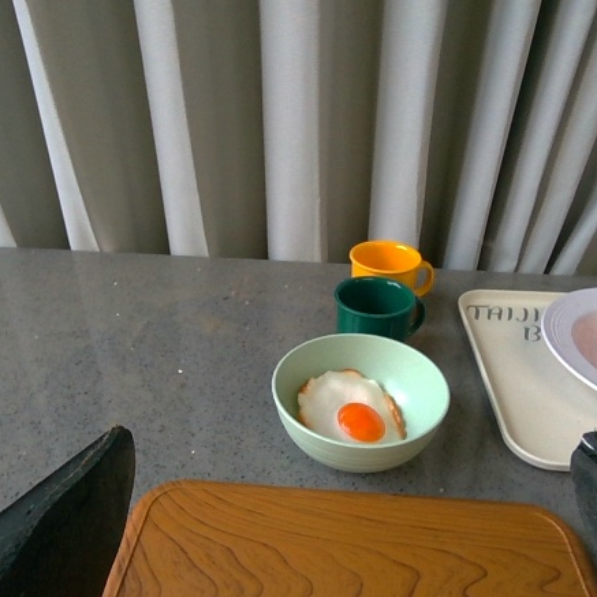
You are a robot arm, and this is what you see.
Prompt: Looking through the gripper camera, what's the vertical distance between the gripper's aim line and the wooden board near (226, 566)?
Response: down by 8.4 inches

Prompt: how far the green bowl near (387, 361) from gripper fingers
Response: 14.0 inches

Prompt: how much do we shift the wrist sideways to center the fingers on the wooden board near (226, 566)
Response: left by 2.1 inches

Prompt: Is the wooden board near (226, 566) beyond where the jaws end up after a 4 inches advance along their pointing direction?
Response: yes

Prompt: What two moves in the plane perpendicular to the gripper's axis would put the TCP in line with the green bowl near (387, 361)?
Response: right by 2.5 inches, then down by 7.0 inches

